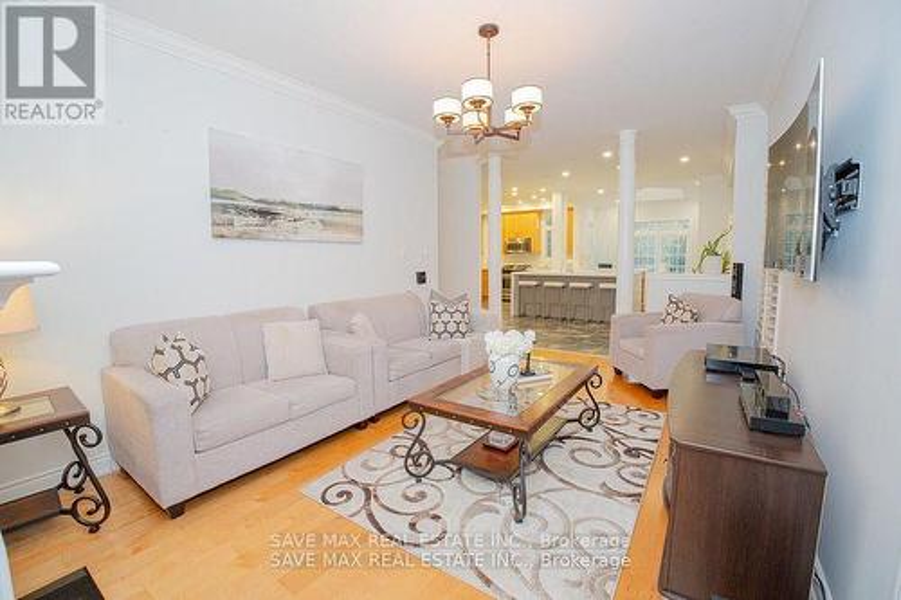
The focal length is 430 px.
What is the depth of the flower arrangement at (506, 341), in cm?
244.5
